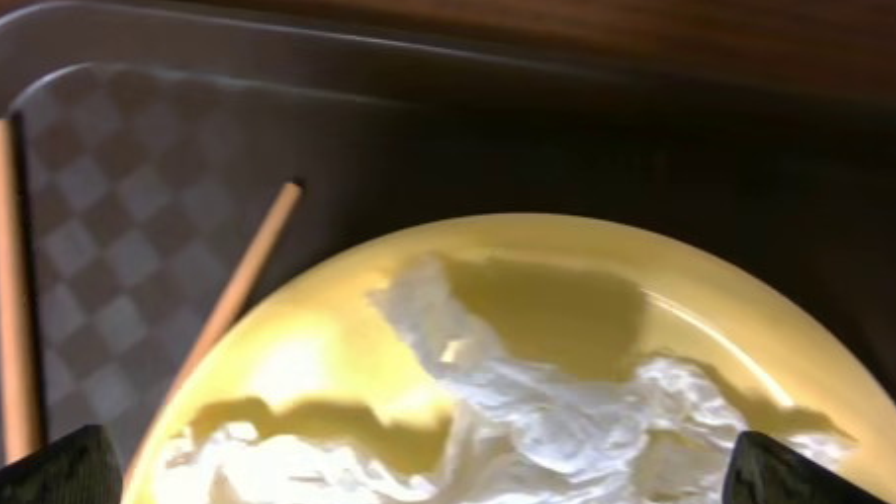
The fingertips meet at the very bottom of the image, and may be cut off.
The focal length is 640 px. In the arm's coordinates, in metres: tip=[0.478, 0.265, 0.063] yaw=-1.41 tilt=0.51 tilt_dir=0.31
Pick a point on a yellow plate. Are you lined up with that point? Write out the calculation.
Yellow plate: pixel (592, 291)
Going straight down, the gripper lands at: (434, 418)
Error right in the picture ≈ 0.037 m
Error up in the picture ≈ 0.030 m
Picture right, in the arm's axes = (cos(yaw), sin(yaw)) = (cos(-1.41), sin(-1.41)) = (0.160, -0.987)
Picture up, in the arm's axes = (-sin(yaw), cos(yaw)) = (0.987, 0.160)
Move = error right * picture right + error up * picture up = 0.037 * (0.160, -0.987) + 0.030 * (0.987, 0.160) = (0.036, -0.032) m
New position = tip + move = (0.478, 0.265) + (0.036, -0.032) = (0.514, 0.233) m
Distance to move = sqrt(0.036^2 + (-0.032)^2) = 0.048 m
Lined up (within 0.02 m)? 0.048 >= 0.02, so no
